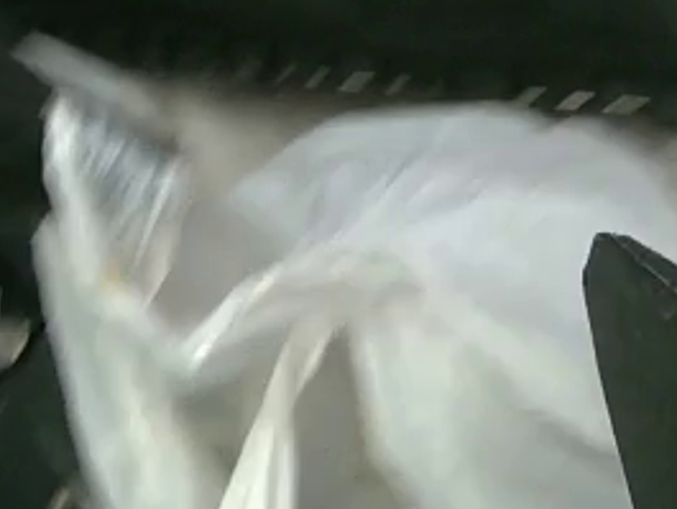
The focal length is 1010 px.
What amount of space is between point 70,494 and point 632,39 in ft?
1.272

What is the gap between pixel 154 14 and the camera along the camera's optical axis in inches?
17.09

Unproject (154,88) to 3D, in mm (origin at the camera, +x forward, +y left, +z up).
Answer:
(593, 110, 100)

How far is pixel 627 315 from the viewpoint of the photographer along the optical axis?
127 millimetres

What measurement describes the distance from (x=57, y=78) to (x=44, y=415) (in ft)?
1.159

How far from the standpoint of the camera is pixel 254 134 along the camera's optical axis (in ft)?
1.822

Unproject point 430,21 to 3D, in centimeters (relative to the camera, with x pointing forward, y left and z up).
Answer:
(36.9, -3.4, 8.7)

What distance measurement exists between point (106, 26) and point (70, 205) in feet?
0.738

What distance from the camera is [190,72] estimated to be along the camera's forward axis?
17.92 inches

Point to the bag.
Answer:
(530, 323)

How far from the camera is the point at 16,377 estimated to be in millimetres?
590

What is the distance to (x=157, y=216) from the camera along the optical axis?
0.265 meters

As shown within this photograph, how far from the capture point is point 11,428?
1.918 feet

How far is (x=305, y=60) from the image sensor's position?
418mm
